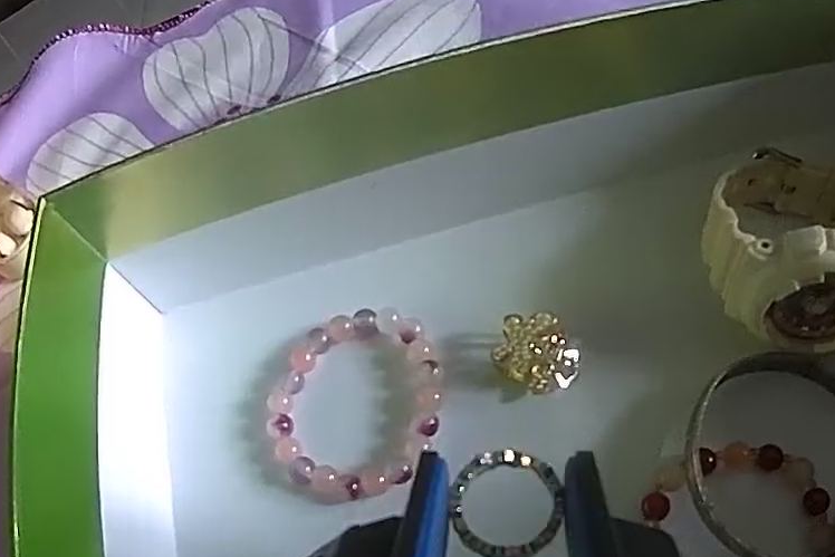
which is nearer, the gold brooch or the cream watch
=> The cream watch.
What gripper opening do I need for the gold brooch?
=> 2.4 centimetres.
